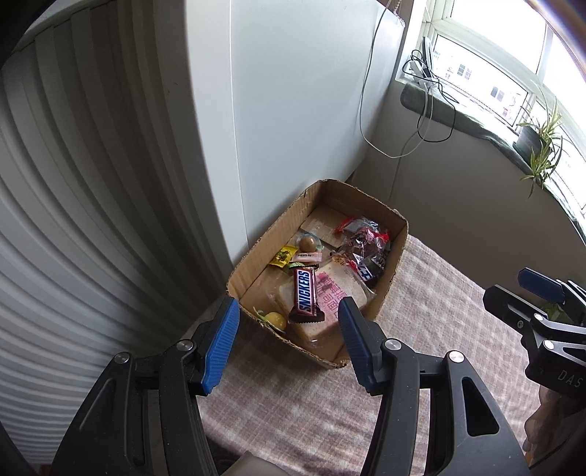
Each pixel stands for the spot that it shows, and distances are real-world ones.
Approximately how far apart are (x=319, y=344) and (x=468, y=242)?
2.540 ft

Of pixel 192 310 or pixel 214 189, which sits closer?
pixel 214 189

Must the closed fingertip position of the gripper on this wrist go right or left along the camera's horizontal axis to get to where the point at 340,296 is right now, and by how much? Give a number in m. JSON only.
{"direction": "right", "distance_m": 0.063}

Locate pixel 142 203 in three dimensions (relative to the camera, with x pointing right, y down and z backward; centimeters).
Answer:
(-20.0, -5.5, -25.7)

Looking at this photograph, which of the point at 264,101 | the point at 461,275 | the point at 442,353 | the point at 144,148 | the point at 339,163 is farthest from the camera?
the point at 339,163

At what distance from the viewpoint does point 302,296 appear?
0.25 metres

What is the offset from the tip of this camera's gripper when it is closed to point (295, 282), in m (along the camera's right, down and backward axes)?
(0.008, 0.012, -0.142)

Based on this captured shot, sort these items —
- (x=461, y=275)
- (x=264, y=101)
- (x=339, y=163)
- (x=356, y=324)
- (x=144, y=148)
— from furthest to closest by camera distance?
(x=339, y=163) > (x=461, y=275) > (x=144, y=148) > (x=264, y=101) > (x=356, y=324)

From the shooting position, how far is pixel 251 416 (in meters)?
0.22

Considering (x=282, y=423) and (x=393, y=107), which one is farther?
(x=393, y=107)

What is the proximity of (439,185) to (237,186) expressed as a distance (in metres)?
0.71

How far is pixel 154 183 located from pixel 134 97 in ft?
0.42

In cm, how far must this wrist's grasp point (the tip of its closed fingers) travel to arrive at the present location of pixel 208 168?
11.4

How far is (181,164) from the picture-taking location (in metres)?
0.18

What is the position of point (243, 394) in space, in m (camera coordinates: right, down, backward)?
(-0.058, 0.189, -0.234)

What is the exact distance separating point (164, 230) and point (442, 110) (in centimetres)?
75.8

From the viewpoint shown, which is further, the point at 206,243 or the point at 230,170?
the point at 206,243

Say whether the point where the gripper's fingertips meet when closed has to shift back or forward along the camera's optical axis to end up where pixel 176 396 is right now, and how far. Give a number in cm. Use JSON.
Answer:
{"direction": "back", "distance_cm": 8.1}

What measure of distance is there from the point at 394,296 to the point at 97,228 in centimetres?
44.2

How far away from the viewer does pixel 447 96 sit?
1.753ft

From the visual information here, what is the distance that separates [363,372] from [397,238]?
0.33 m

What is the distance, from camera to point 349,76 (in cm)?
28.2

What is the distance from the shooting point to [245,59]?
127mm

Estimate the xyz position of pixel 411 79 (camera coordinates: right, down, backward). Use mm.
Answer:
(388, -522, -493)

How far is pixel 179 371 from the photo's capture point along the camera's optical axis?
2.38 inches

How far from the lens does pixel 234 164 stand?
0.614ft

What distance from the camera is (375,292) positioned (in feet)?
0.96
